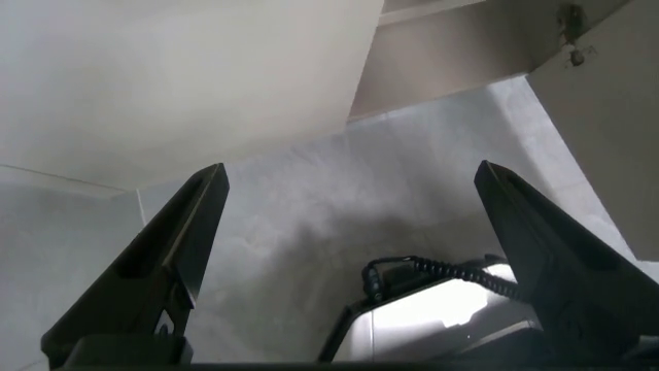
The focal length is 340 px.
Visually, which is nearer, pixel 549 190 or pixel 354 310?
pixel 354 310

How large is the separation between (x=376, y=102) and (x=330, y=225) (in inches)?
10.34

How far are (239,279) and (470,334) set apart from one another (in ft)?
1.385

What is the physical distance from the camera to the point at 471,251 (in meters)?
0.710

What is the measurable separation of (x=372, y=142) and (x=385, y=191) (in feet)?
0.349

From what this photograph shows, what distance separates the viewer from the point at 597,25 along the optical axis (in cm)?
50.4

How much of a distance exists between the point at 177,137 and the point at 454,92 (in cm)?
52.2

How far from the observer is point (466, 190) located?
72.5 cm

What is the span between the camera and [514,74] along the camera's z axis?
26.21 inches

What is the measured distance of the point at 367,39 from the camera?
33.4cm

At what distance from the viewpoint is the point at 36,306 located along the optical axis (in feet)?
1.270

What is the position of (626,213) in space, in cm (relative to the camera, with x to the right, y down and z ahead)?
(51.5, 4.0, 57.8)

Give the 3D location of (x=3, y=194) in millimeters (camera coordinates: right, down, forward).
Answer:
(-373, 4, 381)

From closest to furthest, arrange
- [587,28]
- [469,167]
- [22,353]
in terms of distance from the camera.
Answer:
[22,353] < [587,28] < [469,167]

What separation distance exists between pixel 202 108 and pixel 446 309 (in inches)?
15.78

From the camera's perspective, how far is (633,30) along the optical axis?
463mm

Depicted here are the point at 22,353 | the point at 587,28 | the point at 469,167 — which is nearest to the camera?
the point at 22,353

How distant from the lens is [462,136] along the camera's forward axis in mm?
739

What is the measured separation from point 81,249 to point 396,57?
0.633 meters

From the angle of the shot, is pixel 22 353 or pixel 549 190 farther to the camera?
pixel 549 190

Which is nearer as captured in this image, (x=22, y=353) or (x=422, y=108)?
(x=22, y=353)

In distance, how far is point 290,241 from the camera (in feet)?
2.225

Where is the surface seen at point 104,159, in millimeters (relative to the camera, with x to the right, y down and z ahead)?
(-287, -40, 426)
